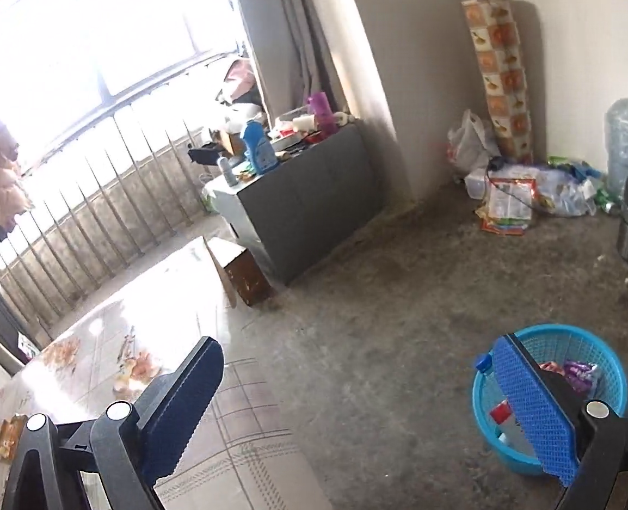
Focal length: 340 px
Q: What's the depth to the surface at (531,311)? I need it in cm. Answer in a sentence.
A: I'd say 71.6 centimetres.
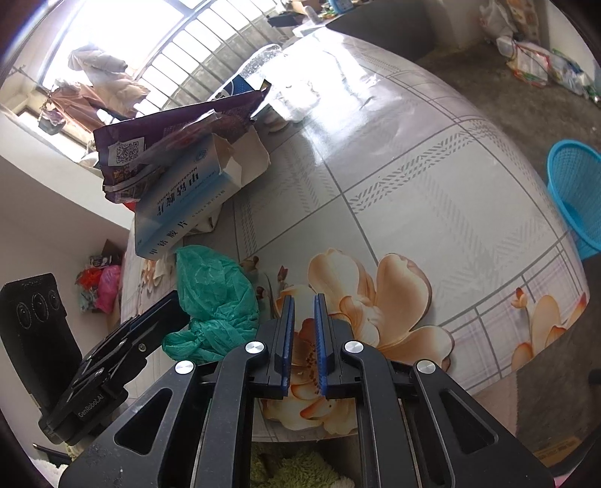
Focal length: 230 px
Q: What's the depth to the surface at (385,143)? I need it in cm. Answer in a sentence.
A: I'd say 14.4 centimetres.
